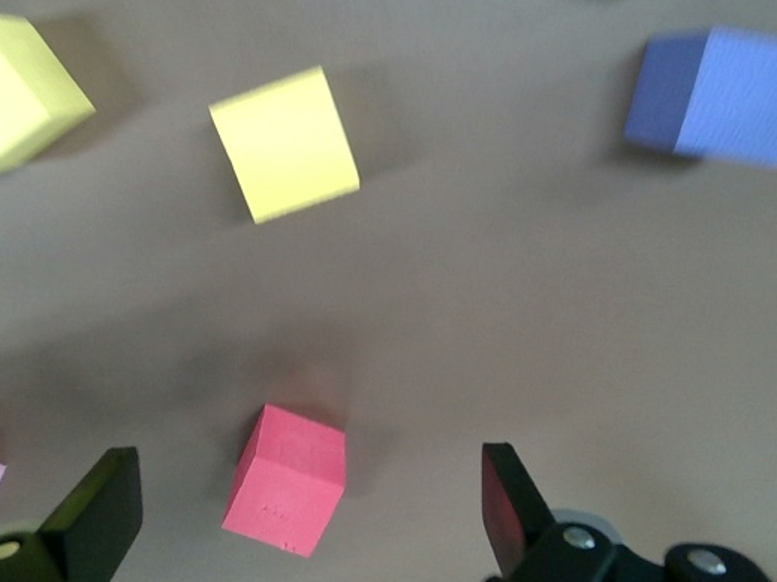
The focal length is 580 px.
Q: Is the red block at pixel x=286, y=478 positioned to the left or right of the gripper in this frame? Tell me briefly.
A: Horizontally, the red block at pixel x=286, y=478 is offset from the gripper to the left.
